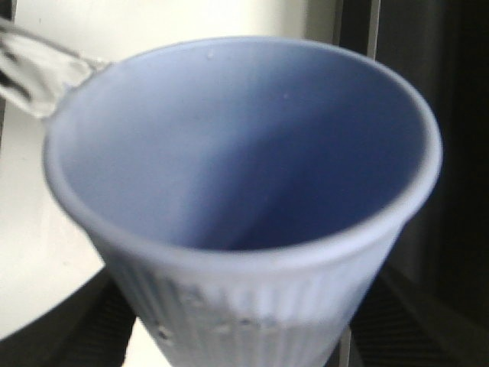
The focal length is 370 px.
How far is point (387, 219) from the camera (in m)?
0.061
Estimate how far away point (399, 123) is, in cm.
8.5
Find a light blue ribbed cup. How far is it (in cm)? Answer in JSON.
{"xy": [243, 177], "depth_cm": 13.0}
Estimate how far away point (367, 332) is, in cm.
10.1
